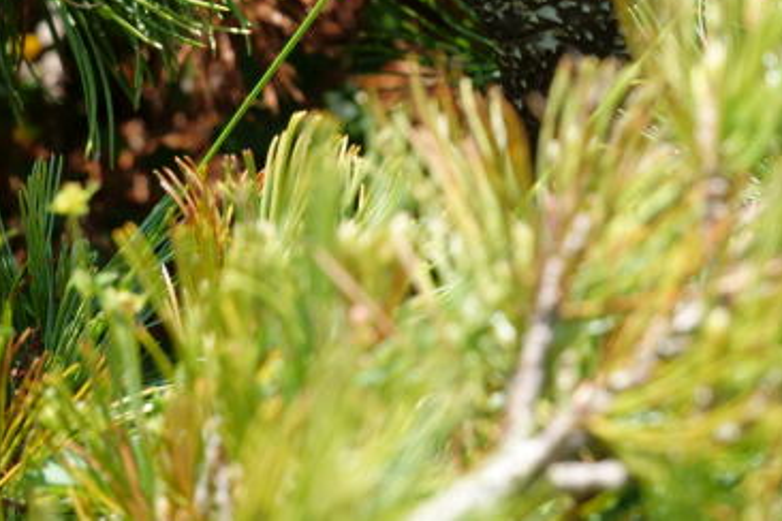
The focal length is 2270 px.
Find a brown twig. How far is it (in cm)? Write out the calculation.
Position in the image: (543, 329)
Edges: (511, 436), (575, 214)
Span in the image = sqrt((575 - 511)^2 + (436 - 214)^2) = 231 px
Actual span: about 3.2 cm
Depth = focal length * actual span / span in the image = 2270 * 3.2 / 231 = 31.4 cm
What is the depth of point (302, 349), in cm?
32.7
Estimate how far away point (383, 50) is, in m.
0.636
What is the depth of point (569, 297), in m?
0.321
